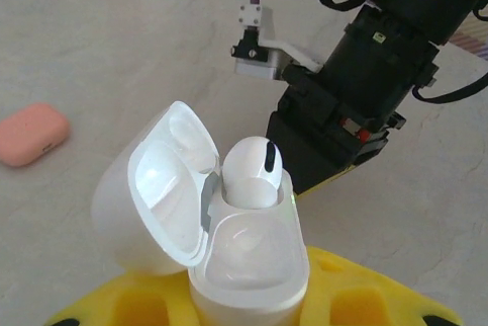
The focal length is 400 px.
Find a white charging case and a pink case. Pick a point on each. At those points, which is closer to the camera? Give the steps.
White charging case: pixel (252, 269), depth: about 6.8 cm
Pink case: pixel (26, 135), depth: about 31.4 cm
Compare the depths: 6.8 < 31.4
Answer: white charging case
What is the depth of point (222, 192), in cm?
9.1
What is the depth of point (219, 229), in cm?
7.7
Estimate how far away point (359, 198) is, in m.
0.347
